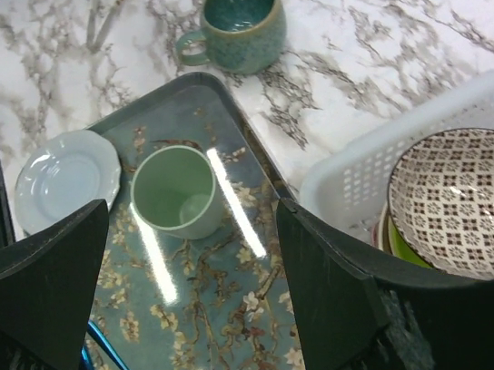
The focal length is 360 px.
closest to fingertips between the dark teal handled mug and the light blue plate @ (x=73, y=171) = the dark teal handled mug
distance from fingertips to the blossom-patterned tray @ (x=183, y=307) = 0.26 m
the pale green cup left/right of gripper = left
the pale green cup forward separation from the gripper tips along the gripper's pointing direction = 0.14 m
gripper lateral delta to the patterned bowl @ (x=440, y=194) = 0.20 m to the right
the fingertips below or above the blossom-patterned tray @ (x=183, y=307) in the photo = above
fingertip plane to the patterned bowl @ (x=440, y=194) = 0.09 m
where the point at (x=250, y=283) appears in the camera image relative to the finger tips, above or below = below
